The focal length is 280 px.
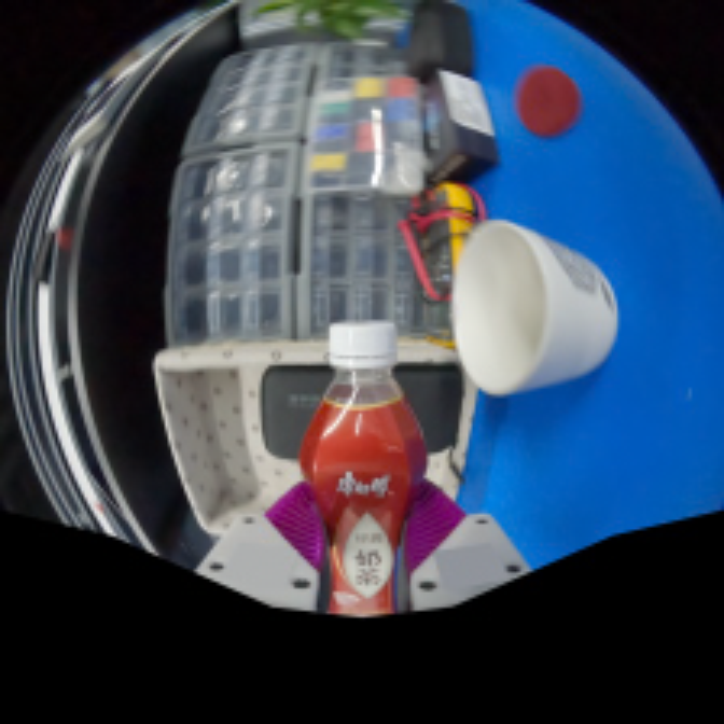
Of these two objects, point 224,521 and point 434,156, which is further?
point 224,521

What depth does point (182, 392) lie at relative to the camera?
27.7cm

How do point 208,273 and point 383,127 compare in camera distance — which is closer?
point 383,127

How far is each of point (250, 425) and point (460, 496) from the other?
291 millimetres

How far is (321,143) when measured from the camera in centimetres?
25.8

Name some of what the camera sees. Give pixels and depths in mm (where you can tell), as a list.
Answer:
- blue bench [615,227]
- bench stand clear plastic bins [276,195]
- white tray [227,421]: 338 mm
- white cup [534,308]: 161 mm
- bottle [360,454]: 91 mm

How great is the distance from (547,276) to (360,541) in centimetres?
12.9

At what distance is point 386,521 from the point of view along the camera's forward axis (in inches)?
3.75

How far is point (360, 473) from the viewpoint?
0.092m

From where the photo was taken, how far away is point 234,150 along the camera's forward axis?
0.900 feet

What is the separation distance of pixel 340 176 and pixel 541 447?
0.335 meters

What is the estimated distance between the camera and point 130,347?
0.985 ft

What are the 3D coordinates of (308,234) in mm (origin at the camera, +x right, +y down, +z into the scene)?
(-68, -154, 318)

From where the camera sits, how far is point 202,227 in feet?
0.963

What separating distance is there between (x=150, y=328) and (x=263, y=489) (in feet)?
1.037

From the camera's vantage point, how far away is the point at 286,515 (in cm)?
9.4

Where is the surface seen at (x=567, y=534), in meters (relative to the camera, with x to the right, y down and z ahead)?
(0.154, 0.132, 0.135)

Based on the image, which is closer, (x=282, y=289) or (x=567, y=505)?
(x=567, y=505)
